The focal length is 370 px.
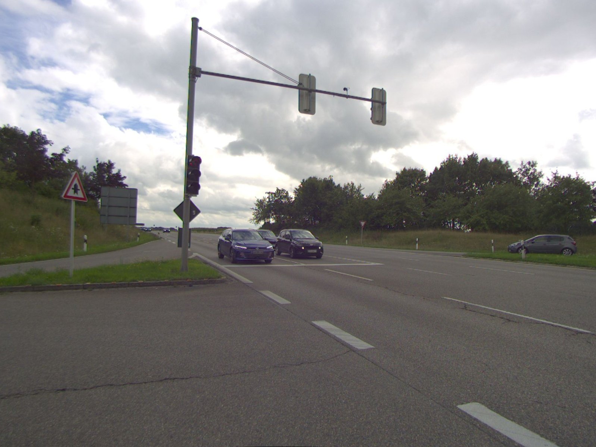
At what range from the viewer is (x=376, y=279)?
10876 mm

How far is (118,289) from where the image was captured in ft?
27.4

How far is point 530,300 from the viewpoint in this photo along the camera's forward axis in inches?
316

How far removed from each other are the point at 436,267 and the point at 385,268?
7.41 feet

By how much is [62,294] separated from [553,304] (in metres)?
10.2

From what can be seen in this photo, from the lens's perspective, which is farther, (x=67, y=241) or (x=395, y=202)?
(x=395, y=202)

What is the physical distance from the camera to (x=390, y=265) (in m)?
14.9

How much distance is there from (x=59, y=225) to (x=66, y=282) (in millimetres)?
22290

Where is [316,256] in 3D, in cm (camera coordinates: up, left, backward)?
(-163, -93, -1863)

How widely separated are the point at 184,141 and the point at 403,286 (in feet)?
24.4

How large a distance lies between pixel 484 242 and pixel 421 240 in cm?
656

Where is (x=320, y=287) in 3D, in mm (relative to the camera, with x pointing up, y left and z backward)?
(-1537, -541, -9172)

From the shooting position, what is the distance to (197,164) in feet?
35.4

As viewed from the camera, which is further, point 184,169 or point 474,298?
point 184,169

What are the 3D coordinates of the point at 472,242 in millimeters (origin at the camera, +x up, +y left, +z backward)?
(-1765, -17059, -36565)

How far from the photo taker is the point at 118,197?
39.7 meters

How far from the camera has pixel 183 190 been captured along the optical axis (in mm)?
10746

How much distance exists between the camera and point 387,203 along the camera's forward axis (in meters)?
50.1

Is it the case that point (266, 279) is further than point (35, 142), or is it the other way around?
point (35, 142)

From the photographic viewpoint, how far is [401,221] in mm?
61041

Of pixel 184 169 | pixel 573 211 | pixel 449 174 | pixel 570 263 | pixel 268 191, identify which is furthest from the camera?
pixel 268 191

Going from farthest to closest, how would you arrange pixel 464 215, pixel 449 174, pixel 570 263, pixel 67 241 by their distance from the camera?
1. pixel 449 174
2. pixel 464 215
3. pixel 67 241
4. pixel 570 263

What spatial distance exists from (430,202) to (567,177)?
24618mm
